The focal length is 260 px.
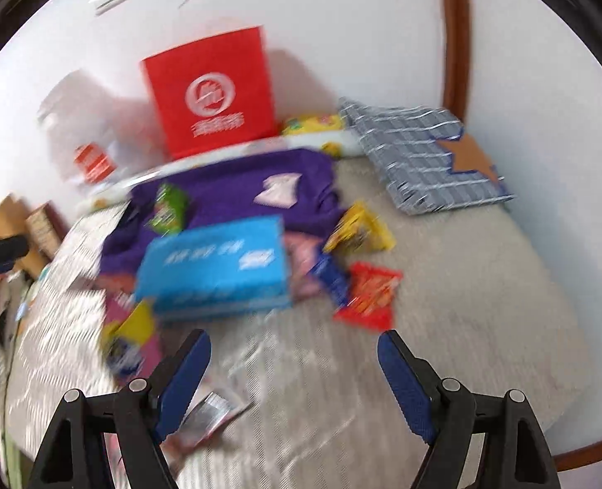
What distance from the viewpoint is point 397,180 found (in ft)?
1.130

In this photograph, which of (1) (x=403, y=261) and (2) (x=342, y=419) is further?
(1) (x=403, y=261)

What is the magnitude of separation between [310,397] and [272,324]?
3.19 inches

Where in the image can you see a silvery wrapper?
(209, 414)

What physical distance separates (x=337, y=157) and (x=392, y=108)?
0.206m

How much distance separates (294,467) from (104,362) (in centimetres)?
18.3

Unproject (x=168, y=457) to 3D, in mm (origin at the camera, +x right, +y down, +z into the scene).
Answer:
(-117, 186, 143)

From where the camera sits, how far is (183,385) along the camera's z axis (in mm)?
72

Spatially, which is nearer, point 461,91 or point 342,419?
point 342,419

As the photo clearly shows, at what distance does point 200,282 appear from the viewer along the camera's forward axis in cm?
21.3

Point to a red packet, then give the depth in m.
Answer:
(367, 294), 0.235 m

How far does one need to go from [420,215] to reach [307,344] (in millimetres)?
246

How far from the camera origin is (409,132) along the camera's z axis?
447mm

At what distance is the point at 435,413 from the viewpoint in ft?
0.181

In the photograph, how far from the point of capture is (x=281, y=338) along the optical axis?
0.752 feet

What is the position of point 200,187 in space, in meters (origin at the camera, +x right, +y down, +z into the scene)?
(-0.178, -0.104, 0.426)

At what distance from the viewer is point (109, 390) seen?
184 mm

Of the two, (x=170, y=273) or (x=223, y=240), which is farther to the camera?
(x=223, y=240)

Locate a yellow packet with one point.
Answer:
(359,230)

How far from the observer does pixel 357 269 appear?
261mm
